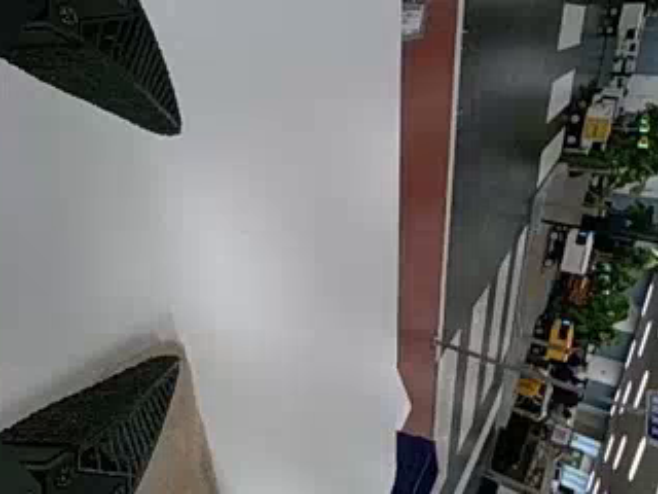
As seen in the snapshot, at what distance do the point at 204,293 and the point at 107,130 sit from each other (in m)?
0.14

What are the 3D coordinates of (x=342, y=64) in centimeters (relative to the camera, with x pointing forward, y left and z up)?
(43.9, -1.4, 18.0)

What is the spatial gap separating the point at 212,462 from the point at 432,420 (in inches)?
162.91

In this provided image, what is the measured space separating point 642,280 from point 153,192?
11.95 meters

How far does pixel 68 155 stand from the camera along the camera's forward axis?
0.25 meters

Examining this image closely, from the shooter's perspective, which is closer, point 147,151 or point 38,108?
point 38,108

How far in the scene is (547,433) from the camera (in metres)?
8.31

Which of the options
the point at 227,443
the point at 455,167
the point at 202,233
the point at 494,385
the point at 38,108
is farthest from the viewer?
the point at 494,385

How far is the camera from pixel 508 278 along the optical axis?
5603 millimetres

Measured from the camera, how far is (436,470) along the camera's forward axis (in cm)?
233.3

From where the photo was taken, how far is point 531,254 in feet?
21.73

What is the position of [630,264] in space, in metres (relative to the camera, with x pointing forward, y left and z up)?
(9.637, -6.834, -0.395)

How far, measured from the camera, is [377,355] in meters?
0.67

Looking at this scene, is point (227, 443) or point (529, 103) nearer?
point (227, 443)

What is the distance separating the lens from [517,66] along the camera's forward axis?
13.546 ft

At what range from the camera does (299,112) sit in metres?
0.40

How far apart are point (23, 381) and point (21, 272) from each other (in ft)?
0.21
